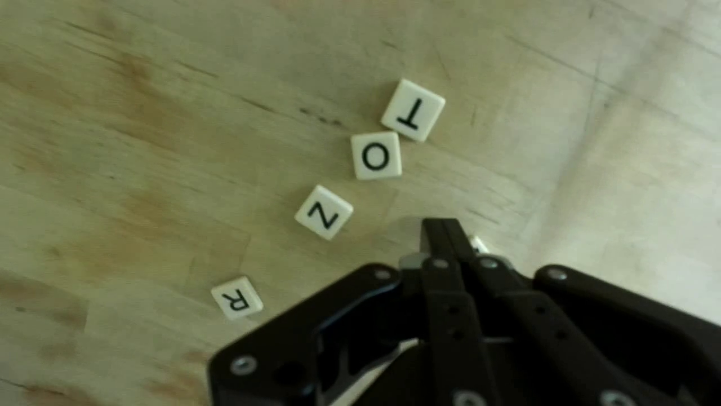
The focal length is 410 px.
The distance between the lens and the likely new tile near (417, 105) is 158 millimetres.
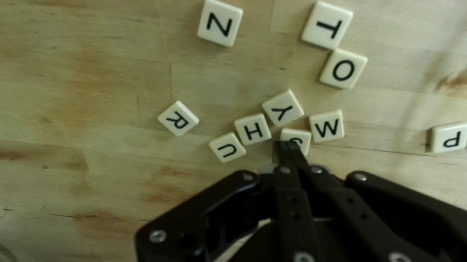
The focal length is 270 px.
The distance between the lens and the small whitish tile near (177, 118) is 163 millimetres.
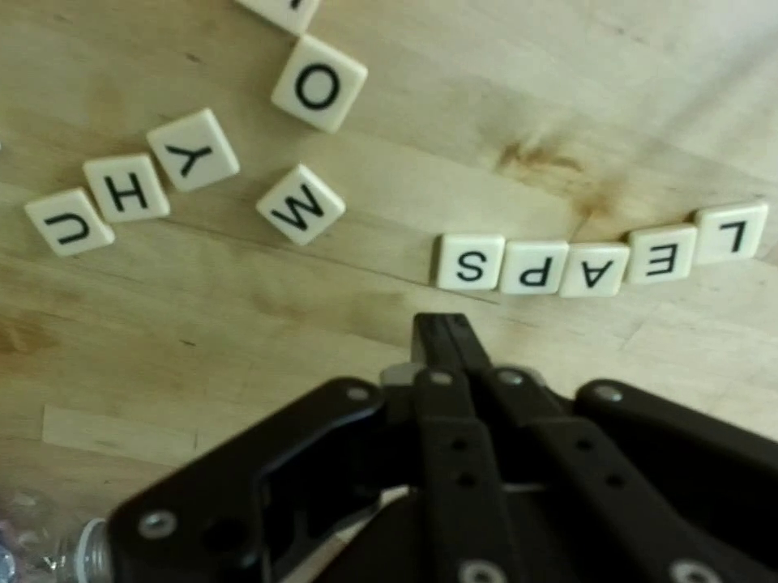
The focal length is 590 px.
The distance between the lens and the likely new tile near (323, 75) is 146 millimetres.
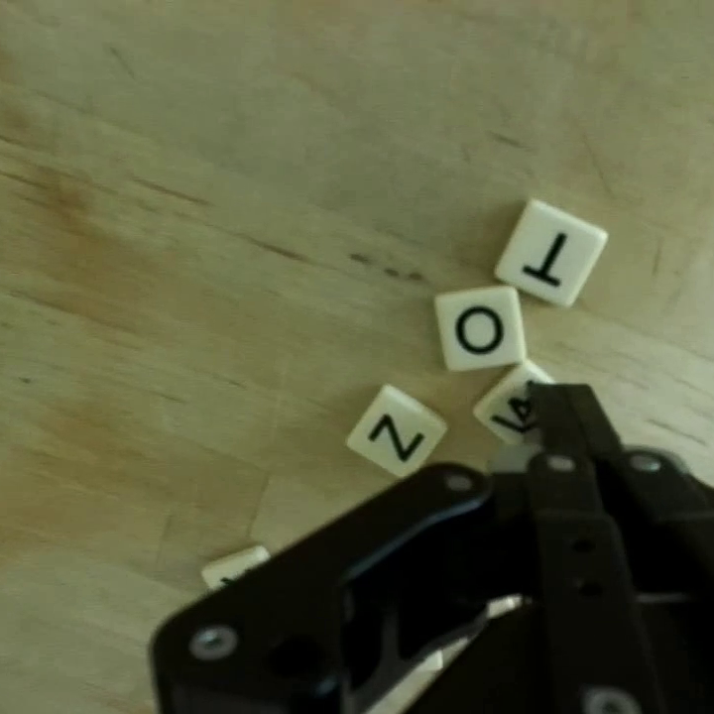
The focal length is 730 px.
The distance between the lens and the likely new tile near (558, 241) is 159 millimetres.
